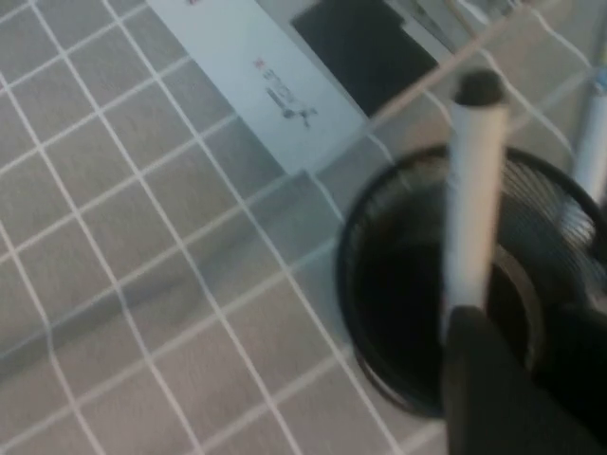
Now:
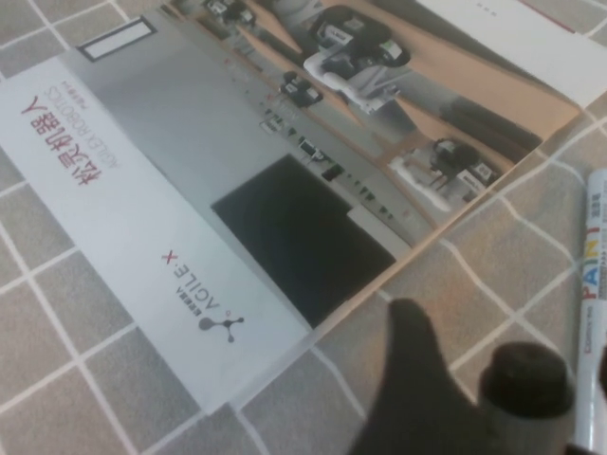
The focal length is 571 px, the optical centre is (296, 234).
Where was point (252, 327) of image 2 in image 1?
[322, 116]
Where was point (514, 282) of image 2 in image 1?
[536, 82]
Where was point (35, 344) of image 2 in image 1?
[167, 126]
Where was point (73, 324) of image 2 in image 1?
[192, 113]
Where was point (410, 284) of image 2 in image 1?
[449, 85]
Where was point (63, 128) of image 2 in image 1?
out of view
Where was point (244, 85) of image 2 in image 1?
out of view
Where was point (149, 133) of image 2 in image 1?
out of view
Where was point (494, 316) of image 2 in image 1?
[518, 112]
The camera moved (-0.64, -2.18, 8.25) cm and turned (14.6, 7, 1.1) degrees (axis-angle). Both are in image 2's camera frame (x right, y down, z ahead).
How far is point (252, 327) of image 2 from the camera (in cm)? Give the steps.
In image 1: (322, 116)
Lens distortion: small
Corrected for the turn = (322, 116) rotated by (-14.6, -7, -1.1) degrees = (251, 263)
Shift in y = 263 - 327 = -64 px
Pixels from centre = 263 - 234 = 29 px
Depth = (focal length · move down - pixels from centre · move ahead) / shift = (571 · (-2.18) - 29 · 8.25) / (-64) = (-1244.78 - 239.25) / (-64) = -1484.03 / (-64) = 23.2 cm
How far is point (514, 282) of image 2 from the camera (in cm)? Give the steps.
In image 1: (536, 82)
Lens distortion: small
Corrected for the turn = (536, 82) rotated by (-14.6, -7, -1.1) degrees = (449, 231)
Shift in x = 449 - 514 = -65 px
Pixels from centre = 449 - 296 = 153 px
Depth = (focal length · move right - pixels from centre · move ahead) / shift = (571 · (-0.64) - 153 · 8.25) / (-65) = (-365.44 - 1262.25) / (-65) = -1627.69 / (-65) = 25.0 cm
